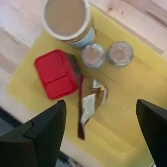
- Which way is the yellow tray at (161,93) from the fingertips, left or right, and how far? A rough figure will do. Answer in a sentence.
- The side-to-side move that centers the gripper on the yellow tray at (161,93) is 12 cm right.
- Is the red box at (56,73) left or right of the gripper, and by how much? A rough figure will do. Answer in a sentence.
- I need to move sideways to line up with the red box at (56,73), and the move is 6 cm left.
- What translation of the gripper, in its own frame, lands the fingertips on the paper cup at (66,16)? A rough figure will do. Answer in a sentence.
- Expressed in the hand's own frame, the displacement to the paper cup at (66,16) is 4 cm left, 7 cm up and 9 cm forward.
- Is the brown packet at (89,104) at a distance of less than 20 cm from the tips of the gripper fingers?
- Yep
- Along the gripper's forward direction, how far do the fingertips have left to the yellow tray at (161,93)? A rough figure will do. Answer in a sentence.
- Ignoring sideways offset, the yellow tray at (161,93) is ahead of the fingertips along the gripper's pointing direction by 16 cm.
